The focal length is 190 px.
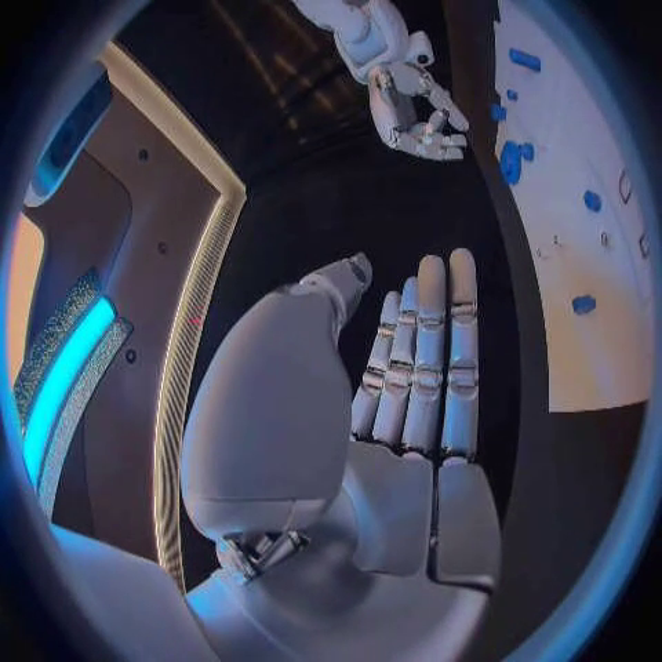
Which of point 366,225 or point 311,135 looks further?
point 311,135

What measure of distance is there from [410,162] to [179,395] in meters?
1.651

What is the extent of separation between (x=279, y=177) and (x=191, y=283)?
914 mm

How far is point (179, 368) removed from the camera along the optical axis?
905 mm

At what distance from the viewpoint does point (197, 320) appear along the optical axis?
101.5 centimetres

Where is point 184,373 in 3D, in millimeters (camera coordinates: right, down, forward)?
(-940, 210, 920)

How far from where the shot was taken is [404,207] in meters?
0.670

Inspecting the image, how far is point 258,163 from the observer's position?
1.262 metres

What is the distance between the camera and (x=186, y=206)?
0.964 meters

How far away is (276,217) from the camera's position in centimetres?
106.4

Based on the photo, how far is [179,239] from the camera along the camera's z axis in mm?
943

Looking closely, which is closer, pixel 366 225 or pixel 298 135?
pixel 366 225

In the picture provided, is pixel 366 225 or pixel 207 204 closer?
pixel 366 225

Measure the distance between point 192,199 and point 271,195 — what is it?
0.614m

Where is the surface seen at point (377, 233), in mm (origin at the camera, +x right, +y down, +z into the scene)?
(174, -319, 707)

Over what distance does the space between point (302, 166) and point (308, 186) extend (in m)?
0.262

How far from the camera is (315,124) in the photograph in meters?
0.955

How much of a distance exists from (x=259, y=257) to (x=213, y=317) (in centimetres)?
45.6

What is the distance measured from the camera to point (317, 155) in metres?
1.070

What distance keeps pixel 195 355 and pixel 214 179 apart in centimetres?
111.4

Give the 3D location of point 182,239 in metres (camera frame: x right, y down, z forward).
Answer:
(-1.051, -0.510, 0.966)
